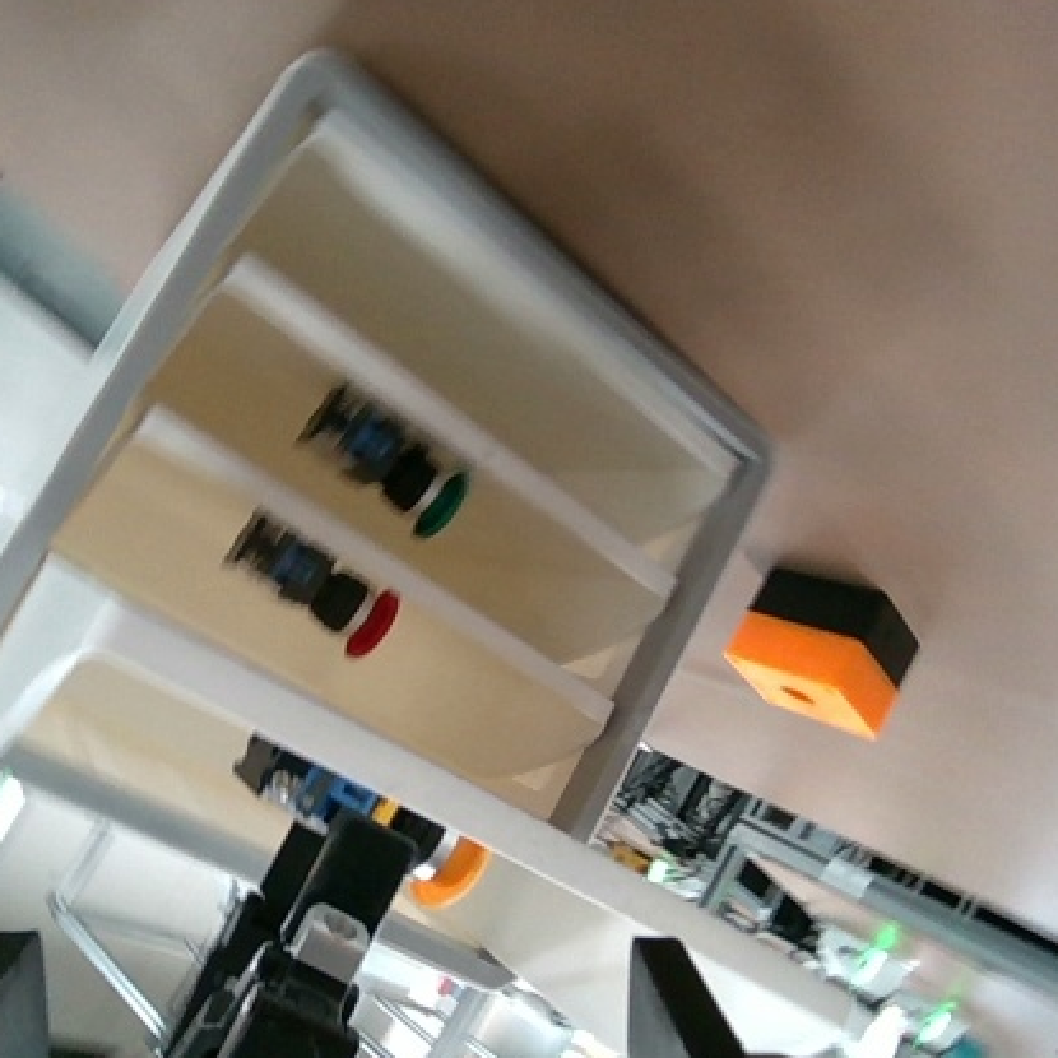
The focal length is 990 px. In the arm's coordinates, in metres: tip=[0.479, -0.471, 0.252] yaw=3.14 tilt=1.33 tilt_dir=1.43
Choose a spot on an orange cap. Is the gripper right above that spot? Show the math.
Orange cap: pixel (449, 873)
Where the gripper would land: above the picture
Error right in the picture ≈ 0.018 m
Error up in the picture ≈ -0.150 m
Picture right, in the arm's axes = (cos(yaw), sin(yaw)) = (cos(3.14), sin(3.14)) = (-1.000, 0.002)
Picture up, in the arm's axes = (-sin(yaw), cos(yaw)) = (-0.002, -1.000)
Move = error right × picture right + error up × picture up = 0.018 × (-1.000, 0.002) + (-0.150) × (-0.002, -1.000) = (-0.018, 0.150) m
New position = tip + move = (0.479, -0.471) + (-0.018, 0.150) = (0.461, -0.321) m
Distance to move = √((-0.018)² + 0.150²) = 0.151 m
Lined up (within 0.02 m)? 0.151 ≥ 0.02, so no
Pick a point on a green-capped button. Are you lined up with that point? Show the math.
Green-capped button: pixel (396, 472)
Where the gripper would land: above the picture
Error right in the picture ≈ -0.079 m
Error up in the picture ≈ -0.268 m
Picture right, in the arm's axes = (cos(yaw), sin(yaw)) = (cos(3.14), sin(3.14)) = (-1.000, 0.002)
Picture up, in the arm's axes = (-sin(yaw), cos(yaw)) = (-0.002, -1.000)
Move = error right × picture right + error up × picture up = -0.079 × (-1.000, 0.002) + (-0.268) × (-0.002, -1.000) = (0.080, 0.268) m
New position = tip + move = (0.479, -0.471) + (0.080, 0.268) = (0.559, -0.203) m
Distance to move = √(0.080² + 0.268²) = 0.280 m
Lined up (within 0.02 m)? 0.280 ≥ 0.02, so no
